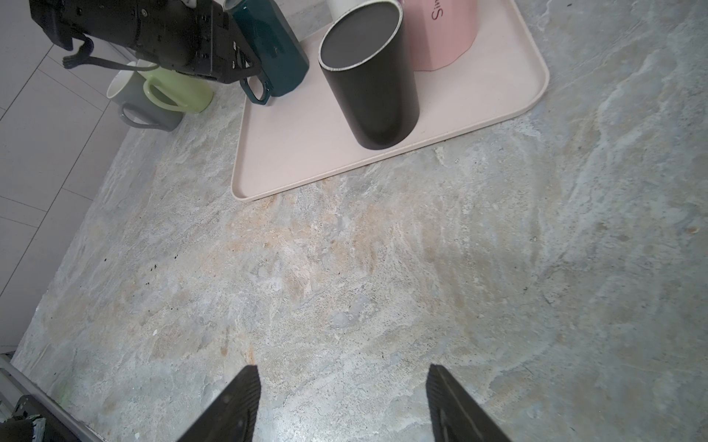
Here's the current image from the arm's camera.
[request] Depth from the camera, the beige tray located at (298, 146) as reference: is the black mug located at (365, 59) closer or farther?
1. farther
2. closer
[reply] 2. closer
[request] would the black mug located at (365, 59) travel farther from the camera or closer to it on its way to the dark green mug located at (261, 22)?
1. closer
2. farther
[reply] 2. farther
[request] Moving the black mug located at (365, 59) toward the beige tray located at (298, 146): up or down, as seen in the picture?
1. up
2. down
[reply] 2. down
